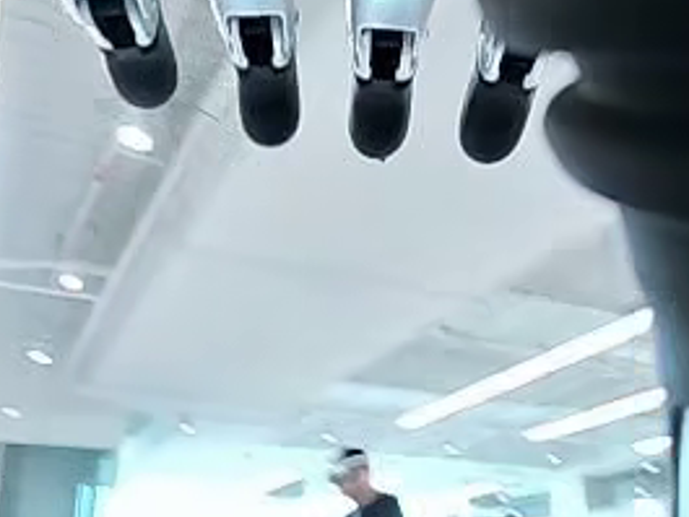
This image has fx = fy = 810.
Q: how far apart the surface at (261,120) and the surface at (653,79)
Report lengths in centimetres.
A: 13.7 cm.
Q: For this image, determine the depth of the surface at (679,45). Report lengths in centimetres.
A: 6.5 cm.
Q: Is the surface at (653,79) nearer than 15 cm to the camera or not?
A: Yep.
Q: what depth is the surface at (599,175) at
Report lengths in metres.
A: 0.076 m.
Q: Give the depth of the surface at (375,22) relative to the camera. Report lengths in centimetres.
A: 16.8 cm.
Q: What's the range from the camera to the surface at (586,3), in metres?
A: 0.068 m.
